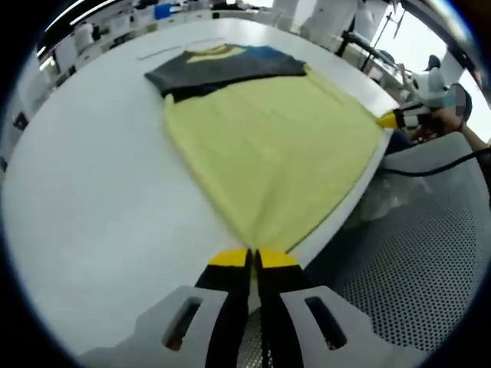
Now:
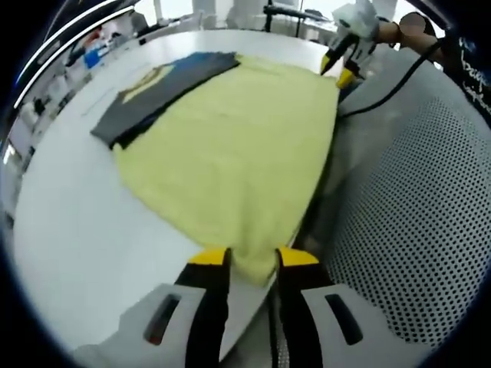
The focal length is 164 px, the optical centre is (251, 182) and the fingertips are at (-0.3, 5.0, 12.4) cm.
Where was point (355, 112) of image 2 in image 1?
[397, 171]
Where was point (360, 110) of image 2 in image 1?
[402, 172]
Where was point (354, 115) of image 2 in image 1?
[395, 174]
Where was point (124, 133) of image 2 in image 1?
[181, 87]
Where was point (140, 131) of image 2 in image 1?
[198, 94]
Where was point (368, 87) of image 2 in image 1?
[416, 153]
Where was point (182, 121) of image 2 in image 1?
[240, 102]
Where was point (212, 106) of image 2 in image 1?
[271, 101]
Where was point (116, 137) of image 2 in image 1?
[173, 88]
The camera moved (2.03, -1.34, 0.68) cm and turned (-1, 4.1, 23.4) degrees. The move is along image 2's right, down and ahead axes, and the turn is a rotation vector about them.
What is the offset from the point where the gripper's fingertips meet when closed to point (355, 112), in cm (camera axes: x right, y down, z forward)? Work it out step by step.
In image 1: (397, 171)
Lens distortion: too large to triangulate
Depth ~ 17.8 cm
Right of the camera ~ 14.3 cm
Down from the camera ~ -9.7 cm
Offset = (right, down, depth) - fingertips = (14.3, -9.7, 17.8) - (-0.3, 5.0, 12.4) = (14.6, -14.7, 5.4) cm
Between the fingers? no
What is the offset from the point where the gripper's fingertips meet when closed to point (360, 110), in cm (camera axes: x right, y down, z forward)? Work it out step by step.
In image 1: (402, 172)
Lens distortion: too large to triangulate
Depth ~ 16.6 cm
Right of the camera ~ 14.5 cm
Down from the camera ~ -9.6 cm
Offset = (right, down, depth) - fingertips = (14.5, -9.6, 16.6) - (-0.3, 5.0, 12.4) = (14.8, -14.6, 4.2) cm
Between the fingers? no
